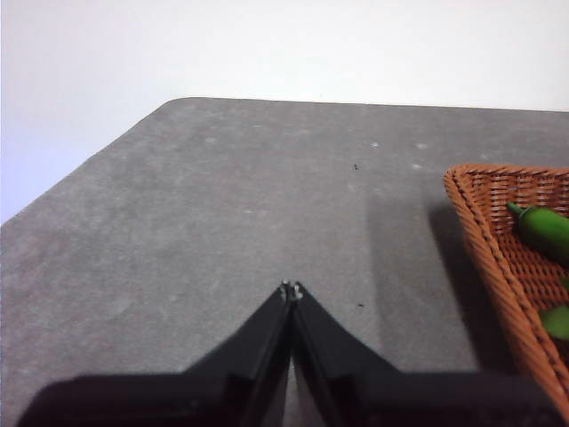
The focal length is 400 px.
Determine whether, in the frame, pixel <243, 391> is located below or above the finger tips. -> below
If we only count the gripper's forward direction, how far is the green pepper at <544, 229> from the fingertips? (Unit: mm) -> about 187 millimetres
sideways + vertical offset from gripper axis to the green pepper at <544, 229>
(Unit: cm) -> right 20.4 centimetres / down 5.4 centimetres
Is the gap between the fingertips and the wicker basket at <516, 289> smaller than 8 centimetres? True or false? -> false
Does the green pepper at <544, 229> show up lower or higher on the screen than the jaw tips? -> higher
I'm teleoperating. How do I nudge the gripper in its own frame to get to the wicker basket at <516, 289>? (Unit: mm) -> right 125 millimetres / down 46 millimetres / forward 81 millimetres
